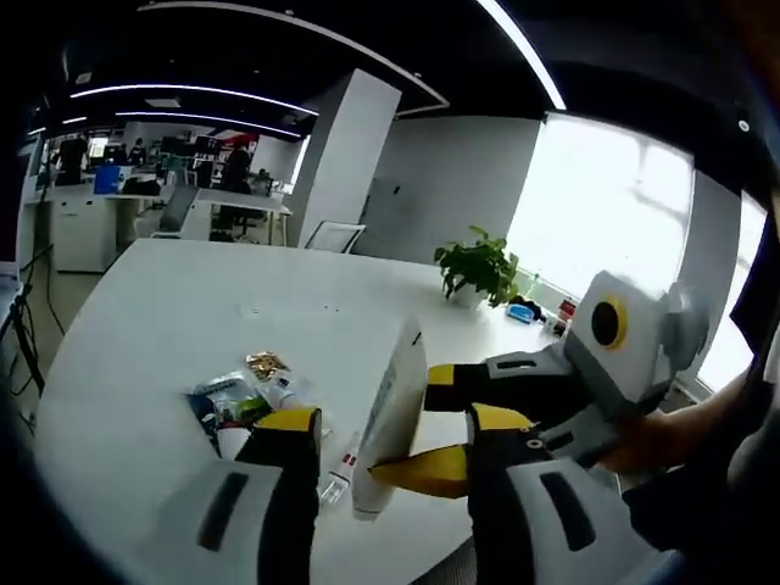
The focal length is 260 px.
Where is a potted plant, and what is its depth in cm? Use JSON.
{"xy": [478, 271], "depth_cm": 98.0}
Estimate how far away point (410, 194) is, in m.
3.322
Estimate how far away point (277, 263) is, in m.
0.881
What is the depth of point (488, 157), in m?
2.510
